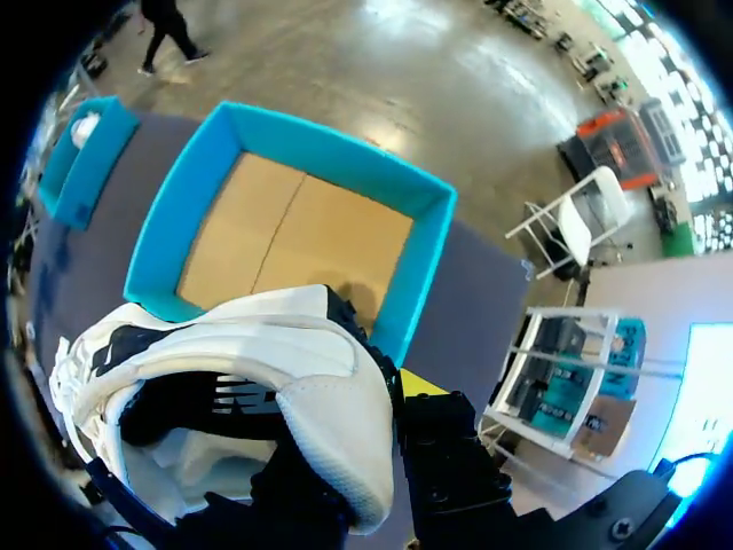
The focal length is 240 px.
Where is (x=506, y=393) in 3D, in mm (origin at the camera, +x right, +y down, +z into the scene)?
(798, 719, 1286)

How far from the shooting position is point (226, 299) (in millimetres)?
335

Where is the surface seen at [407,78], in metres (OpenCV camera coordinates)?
(0.189, -1.577, 1.373)

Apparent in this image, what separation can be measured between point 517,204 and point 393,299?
5.433 feet

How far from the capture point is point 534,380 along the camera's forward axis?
3.799 feet

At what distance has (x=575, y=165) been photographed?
1.83 m

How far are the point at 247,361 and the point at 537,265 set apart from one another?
193.5 cm

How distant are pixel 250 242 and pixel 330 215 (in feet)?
0.47

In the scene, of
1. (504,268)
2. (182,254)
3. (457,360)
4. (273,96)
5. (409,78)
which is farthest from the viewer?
(409,78)

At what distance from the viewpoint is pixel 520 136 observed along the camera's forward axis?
1.66 metres

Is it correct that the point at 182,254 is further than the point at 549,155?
No

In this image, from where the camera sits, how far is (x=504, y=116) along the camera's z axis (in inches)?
63.97

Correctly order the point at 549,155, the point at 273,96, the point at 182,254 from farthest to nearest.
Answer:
the point at 549,155 > the point at 273,96 > the point at 182,254

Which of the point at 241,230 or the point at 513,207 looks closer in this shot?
the point at 241,230

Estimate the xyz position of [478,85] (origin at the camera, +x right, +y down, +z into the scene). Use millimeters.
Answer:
(904, -1862, 1584)

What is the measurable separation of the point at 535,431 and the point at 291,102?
241.1 cm

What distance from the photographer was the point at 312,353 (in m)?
0.08

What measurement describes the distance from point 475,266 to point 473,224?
1.07 m

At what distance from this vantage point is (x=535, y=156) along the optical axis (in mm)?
1689

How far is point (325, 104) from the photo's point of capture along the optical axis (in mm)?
1196

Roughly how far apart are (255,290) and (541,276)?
1883mm

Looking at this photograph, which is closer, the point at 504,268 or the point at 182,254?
the point at 182,254

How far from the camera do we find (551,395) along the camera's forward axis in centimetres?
99.6
